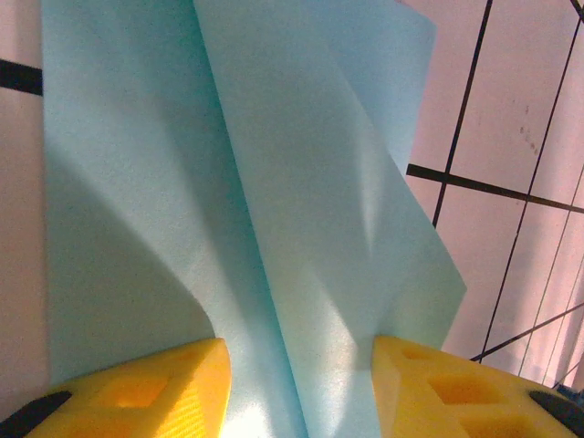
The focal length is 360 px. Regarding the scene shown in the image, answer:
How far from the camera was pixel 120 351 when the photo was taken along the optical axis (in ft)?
0.249

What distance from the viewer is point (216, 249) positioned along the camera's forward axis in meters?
0.085

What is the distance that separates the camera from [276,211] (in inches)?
3.34

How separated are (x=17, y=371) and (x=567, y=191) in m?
0.315

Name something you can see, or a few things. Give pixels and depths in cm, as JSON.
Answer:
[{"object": "paper", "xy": [301, 210], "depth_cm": 8.6}]

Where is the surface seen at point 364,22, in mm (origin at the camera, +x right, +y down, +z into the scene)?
(20, -53, 96)

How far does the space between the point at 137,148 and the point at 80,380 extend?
46 millimetres

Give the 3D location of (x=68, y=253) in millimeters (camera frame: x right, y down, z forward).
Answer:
(-40, 6, 65)

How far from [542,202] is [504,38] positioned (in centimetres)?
12.5

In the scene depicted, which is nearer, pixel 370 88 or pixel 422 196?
pixel 370 88

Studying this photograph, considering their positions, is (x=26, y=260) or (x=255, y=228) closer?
(x=26, y=260)

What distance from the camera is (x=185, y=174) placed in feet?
0.248

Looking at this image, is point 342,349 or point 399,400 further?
point 342,349

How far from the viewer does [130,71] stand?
0.211 ft

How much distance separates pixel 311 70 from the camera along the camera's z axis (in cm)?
8.1

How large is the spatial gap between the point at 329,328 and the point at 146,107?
71 millimetres

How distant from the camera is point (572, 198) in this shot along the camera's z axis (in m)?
0.268

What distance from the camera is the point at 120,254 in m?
0.071
